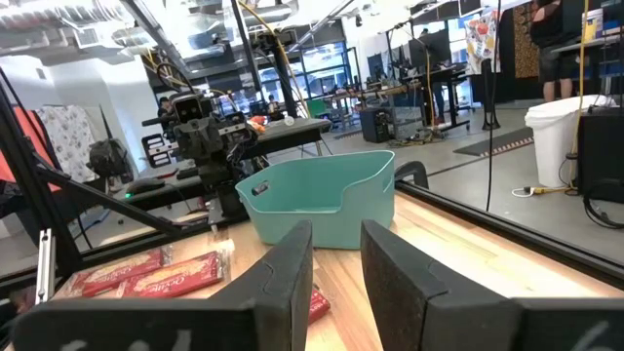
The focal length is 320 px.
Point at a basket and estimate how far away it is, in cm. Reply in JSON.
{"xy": [332, 190], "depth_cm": 67.2}
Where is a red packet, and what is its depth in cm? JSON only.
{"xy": [107, 277], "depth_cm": 57.4}
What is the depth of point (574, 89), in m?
2.94
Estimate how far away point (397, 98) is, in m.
4.88
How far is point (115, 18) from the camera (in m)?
3.92
